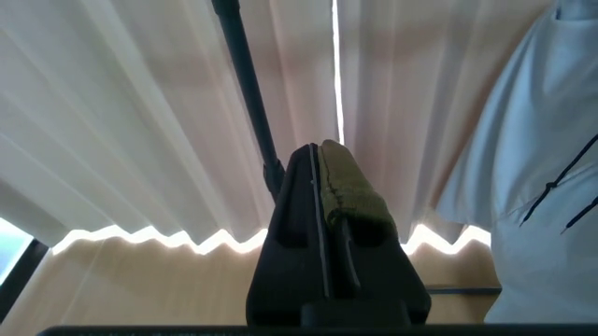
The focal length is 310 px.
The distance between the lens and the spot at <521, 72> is 53 cm.
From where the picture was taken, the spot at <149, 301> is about 117 cm away.
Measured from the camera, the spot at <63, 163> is 93 cm away.
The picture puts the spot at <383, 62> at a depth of 58 cm.
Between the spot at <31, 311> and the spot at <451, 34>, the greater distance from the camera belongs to the spot at <31, 311>.
